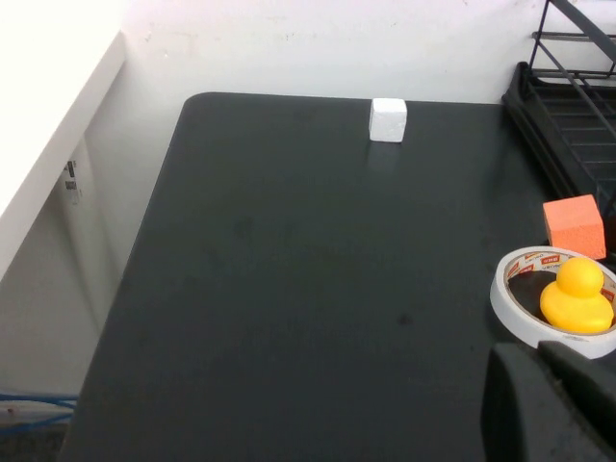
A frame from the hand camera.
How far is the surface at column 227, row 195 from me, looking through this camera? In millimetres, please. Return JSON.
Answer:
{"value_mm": 533}
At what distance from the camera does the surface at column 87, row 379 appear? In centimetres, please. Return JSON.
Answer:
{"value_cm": 37.2}
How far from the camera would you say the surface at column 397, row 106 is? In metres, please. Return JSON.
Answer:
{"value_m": 0.605}
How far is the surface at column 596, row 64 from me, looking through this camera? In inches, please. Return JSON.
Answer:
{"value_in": 28.0}
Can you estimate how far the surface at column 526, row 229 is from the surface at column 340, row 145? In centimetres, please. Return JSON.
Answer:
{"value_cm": 20.5}
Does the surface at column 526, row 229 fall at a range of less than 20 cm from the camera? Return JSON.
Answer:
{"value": false}
